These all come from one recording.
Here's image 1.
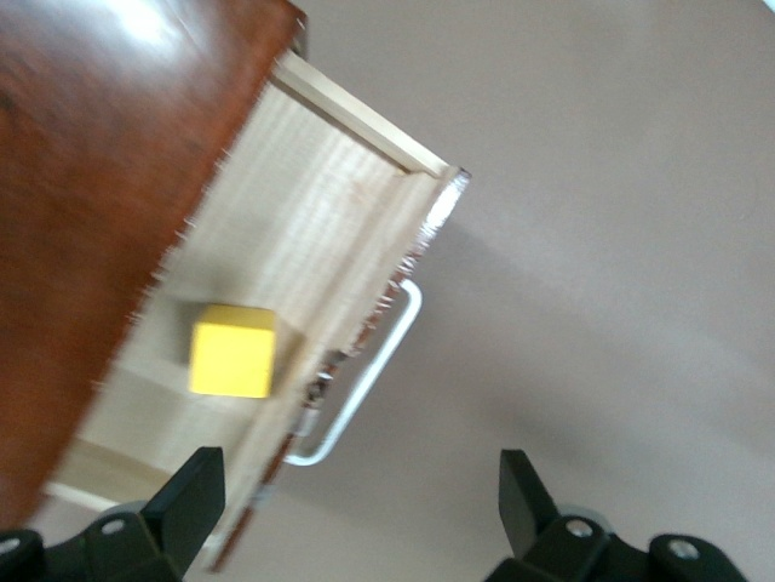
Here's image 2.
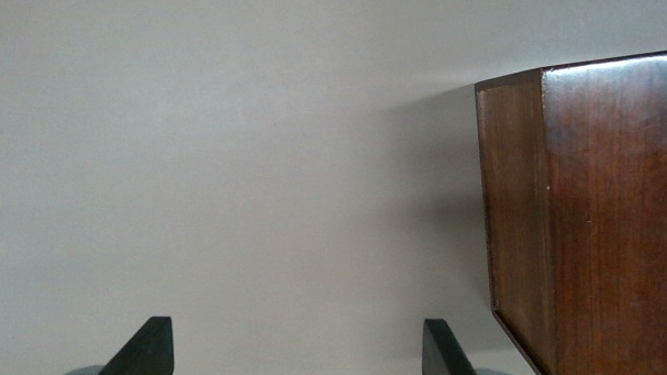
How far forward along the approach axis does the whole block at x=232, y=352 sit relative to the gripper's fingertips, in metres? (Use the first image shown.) approximately 0.161 m
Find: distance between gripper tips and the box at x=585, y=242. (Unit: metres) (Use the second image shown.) approximately 0.363 m
